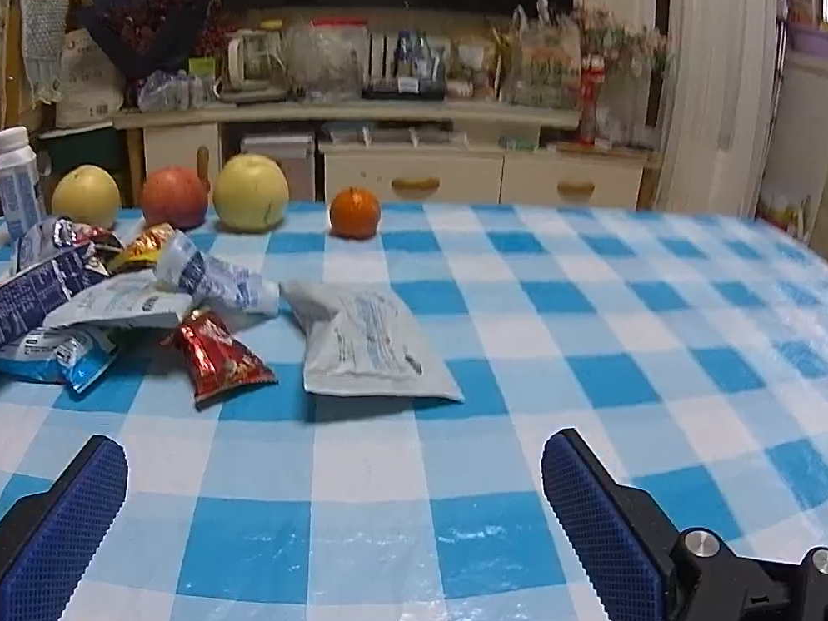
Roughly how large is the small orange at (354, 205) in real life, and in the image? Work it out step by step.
Physical size ≈ 5.2 cm
Edge pixels: (354, 187), (354, 239)
Size in the image = 239 - 187 = 52 px
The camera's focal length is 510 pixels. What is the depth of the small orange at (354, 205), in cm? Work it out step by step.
Distance = focal length × physical size / size in the image = 510 × 5.2 / 52 = 51.0 cm
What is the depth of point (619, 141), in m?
1.569
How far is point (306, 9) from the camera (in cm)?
154.0
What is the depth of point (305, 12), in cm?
154.4
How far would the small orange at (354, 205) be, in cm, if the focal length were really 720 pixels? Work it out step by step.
Distance = focal length × physical size / size in the image = 720 × 5.2 / 52 = 72.0 cm
